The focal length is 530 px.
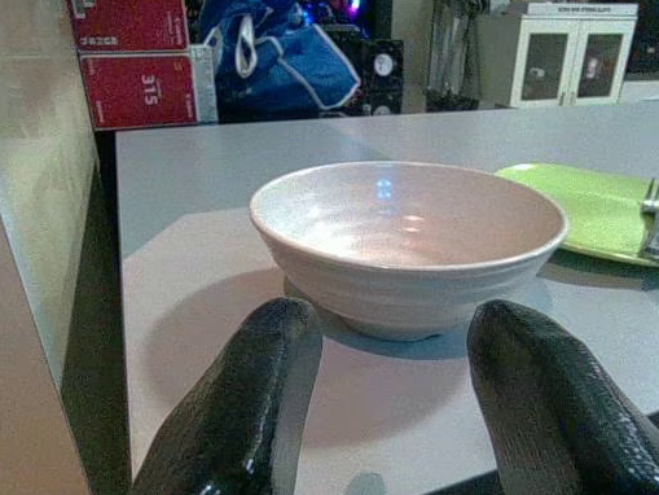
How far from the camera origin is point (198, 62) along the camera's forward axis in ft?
2.752

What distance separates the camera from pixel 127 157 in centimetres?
65.4

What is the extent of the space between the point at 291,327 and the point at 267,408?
21 mm

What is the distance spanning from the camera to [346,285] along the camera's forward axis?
0.226m

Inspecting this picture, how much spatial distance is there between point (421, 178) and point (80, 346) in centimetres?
26.8

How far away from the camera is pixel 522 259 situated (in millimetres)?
212

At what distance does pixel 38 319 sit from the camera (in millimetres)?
291

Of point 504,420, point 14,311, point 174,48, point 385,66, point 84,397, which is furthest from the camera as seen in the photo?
point 385,66

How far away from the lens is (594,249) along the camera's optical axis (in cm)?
36.1

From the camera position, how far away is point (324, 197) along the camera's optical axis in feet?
1.094

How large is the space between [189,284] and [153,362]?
0.083 m

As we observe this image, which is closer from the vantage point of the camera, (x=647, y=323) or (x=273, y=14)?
(x=647, y=323)

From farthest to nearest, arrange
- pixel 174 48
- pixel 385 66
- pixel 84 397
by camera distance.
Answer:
pixel 385 66, pixel 174 48, pixel 84 397

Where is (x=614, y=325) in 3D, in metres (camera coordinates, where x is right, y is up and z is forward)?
(0.168, -0.046, 0.298)

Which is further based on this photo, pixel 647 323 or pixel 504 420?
pixel 647 323

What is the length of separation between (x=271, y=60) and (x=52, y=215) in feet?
2.018

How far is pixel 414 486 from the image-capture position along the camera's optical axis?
0.194m

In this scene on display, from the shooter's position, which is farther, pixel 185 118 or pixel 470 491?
pixel 185 118

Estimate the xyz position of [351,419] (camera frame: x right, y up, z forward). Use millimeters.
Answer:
(10, -76, 228)

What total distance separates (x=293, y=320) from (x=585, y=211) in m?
0.441

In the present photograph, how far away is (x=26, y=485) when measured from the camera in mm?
326

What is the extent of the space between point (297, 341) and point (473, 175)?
0.884ft

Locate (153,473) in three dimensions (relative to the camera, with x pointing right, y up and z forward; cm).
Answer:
(-2.0, -2.6, 6.0)
